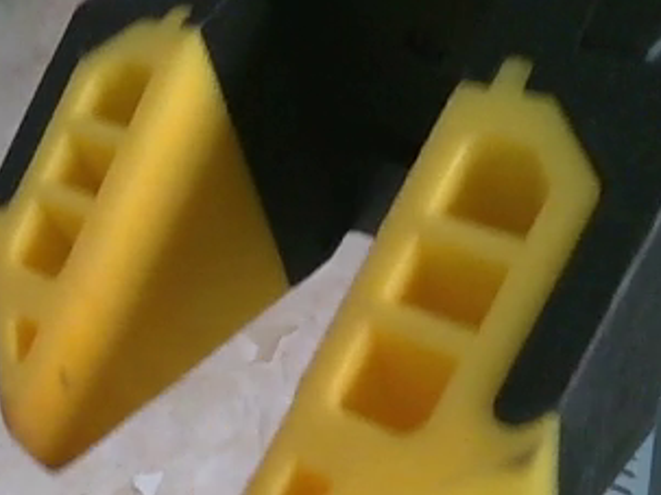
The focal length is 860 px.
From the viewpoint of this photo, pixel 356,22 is 136 millimetres away.
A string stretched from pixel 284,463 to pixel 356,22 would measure 72 millimetres.
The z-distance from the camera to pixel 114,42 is 126 millimetres.
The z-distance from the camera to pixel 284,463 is 93 millimetres.
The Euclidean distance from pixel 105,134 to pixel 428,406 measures 59 millimetres.
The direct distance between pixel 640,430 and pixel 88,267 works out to 77 millimetres.
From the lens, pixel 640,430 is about 121 millimetres away.
